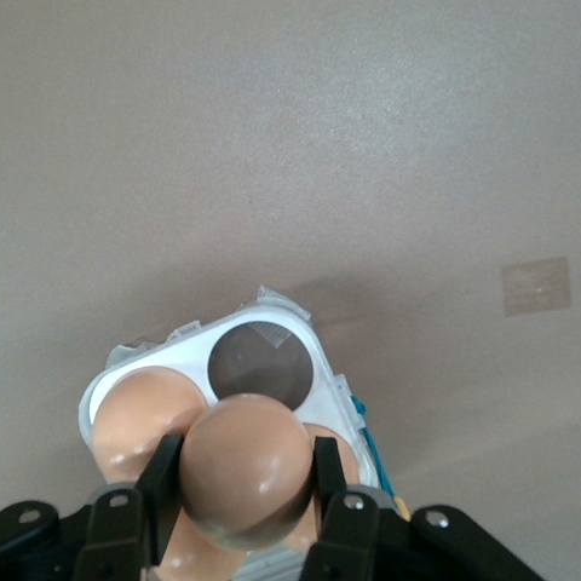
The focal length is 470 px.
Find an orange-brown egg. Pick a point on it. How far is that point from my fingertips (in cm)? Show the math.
Where the fingertips would meet: pixel (251, 462), depth ≈ 16.4 cm
Orange-brown egg: pixel (154, 402), depth ≈ 16.5 cm
Forward = object depth - fingertip depth = 16.5 - 16.4 = 0.1 cm
Right of the fingertips ≈ -3.4 cm
Down from the fingertips ≈ -2.1 cm
Straight-line distance = √(forward² + right² + down²) = √(0.1² + (-3.4)² + (-2.1)²) = 4.0 cm
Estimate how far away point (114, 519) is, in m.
0.109
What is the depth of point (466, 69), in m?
0.197
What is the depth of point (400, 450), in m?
0.220
